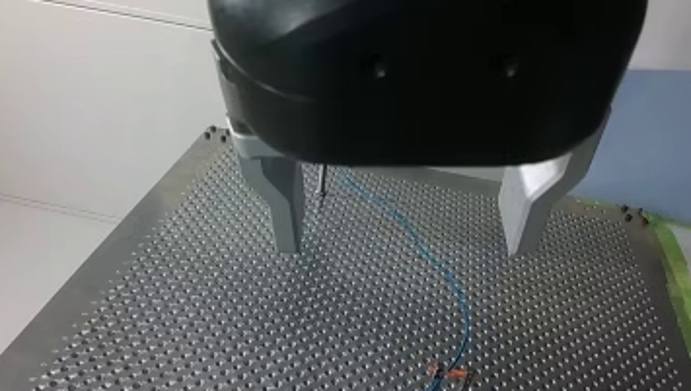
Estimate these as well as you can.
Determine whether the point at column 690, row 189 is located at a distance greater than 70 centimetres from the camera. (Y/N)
Y

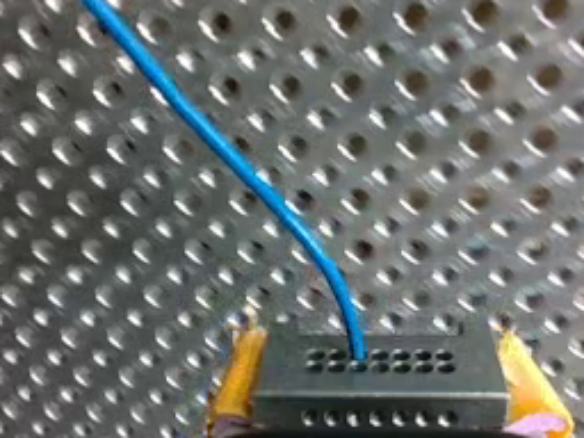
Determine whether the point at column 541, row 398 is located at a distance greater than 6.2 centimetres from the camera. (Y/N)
Y

